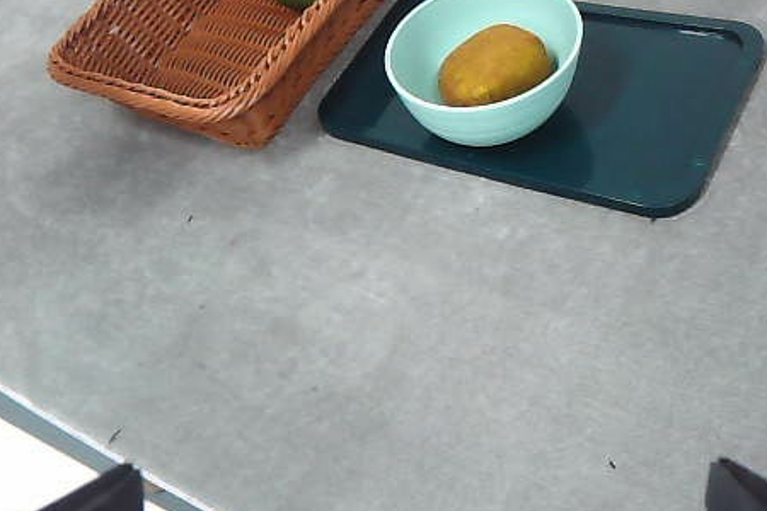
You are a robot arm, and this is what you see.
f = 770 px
What planar move lines the claw up with the bowl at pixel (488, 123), no forward motion?
right by 3.7 cm, up by 0.6 cm
How far should I advance the hand so its fingertips are level with the bowl?
35.3 cm
